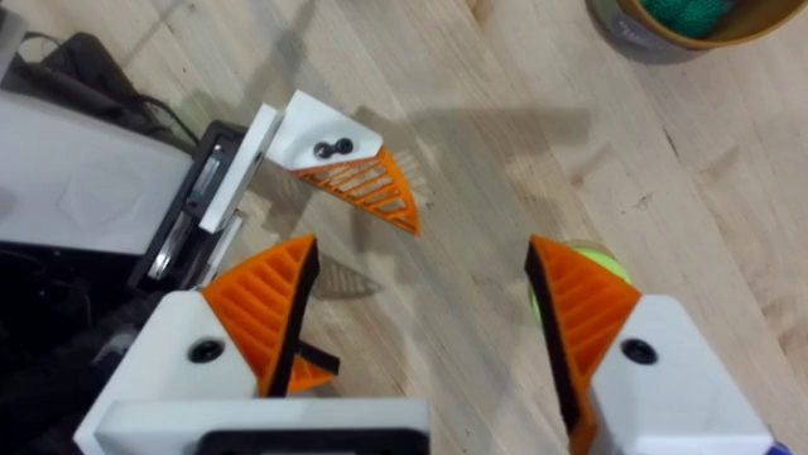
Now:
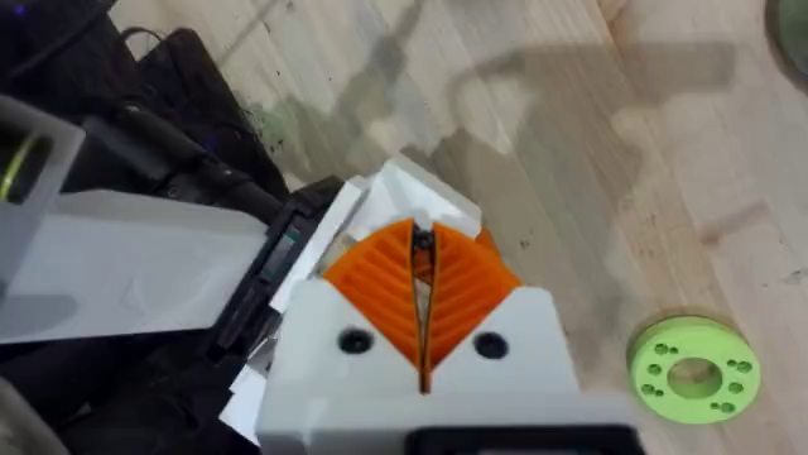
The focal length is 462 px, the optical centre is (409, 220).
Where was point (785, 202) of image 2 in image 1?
[625, 142]
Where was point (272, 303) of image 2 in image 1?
[202, 224]
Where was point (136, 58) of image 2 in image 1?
[32, 62]
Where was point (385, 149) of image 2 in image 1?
hidden
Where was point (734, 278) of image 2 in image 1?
[599, 210]
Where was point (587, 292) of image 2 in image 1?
[488, 241]
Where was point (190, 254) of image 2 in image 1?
[126, 171]
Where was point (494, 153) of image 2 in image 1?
[393, 125]
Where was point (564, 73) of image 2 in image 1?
[443, 52]
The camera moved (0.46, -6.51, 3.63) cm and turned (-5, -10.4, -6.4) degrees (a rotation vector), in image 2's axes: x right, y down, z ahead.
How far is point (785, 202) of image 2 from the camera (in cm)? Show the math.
In image 1: (625, 142)
Lens distortion: small
Without the rotation = (625, 142) rotated by (5, 10.4, 6.4) degrees = (754, 121)
Parallax in y = 121 − 202 = -81 px
Pixels from centre = 121 − 220 = -99 px
Depth = (focal length × move down − pixels from centre × move ahead) / parallax = (462 × (-6.51) − (-99) × 3.63) / (-81) = (-3007.62 − (-359.37)) / (-81) = -2648.25 / (-81) = 32.7 cm
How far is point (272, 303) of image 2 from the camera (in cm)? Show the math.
In image 1: (202, 224)
Lens distortion: small
Without the rotation = (202, 224) rotated by (5, 10.4, 6.4) degrees = (298, 167)
Parallax in y = 167 − 303 = -136 px
Pixels from centre = 167 − 220 = -53 px
Depth = (focal length × move down − pixels from centre × move ahead) / parallax = (462 × (-6.51) − (-53) × 3.63) / (-136) = (-3007.62 − (-192.39)) / (-136) = -2815.23 / (-136) = 20.7 cm
